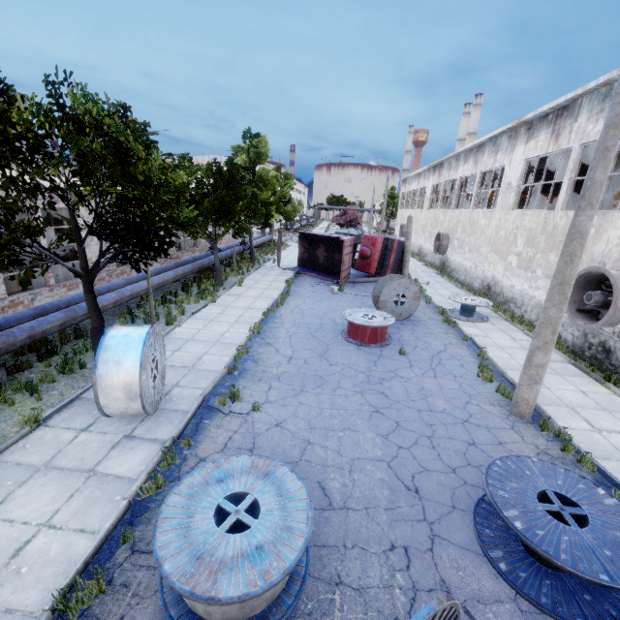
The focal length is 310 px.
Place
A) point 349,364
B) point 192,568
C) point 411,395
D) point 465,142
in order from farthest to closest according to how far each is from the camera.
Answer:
1. point 465,142
2. point 349,364
3. point 411,395
4. point 192,568

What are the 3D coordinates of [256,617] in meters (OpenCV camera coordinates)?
(-0.67, 3.81, 3.84)

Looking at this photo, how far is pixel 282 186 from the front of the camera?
35906 millimetres

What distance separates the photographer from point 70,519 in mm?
4898

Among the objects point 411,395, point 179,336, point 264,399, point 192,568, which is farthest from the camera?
point 179,336

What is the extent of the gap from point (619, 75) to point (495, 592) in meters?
16.0

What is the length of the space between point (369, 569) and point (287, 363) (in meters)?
6.22

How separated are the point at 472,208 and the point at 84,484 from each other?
85.0 feet

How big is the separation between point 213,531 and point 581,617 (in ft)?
16.1

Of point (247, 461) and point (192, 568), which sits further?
point (247, 461)

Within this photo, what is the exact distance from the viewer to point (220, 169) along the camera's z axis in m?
16.2

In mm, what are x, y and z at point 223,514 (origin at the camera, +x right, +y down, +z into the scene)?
(-1271, 3003, 4543)

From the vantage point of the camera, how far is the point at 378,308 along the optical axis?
603 inches

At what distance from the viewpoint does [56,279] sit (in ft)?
47.9

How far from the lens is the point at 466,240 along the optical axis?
76.5 feet

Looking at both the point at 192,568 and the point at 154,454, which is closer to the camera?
the point at 192,568

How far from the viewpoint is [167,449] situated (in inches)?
248

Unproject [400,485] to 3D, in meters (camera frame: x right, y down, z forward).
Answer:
(1.72, 3.33, 5.88)

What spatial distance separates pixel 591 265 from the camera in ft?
38.4

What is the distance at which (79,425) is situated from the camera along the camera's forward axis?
6.88 meters

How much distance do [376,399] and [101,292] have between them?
11.5 meters

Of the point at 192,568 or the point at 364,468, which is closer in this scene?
the point at 192,568

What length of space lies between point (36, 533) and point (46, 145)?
7006 mm
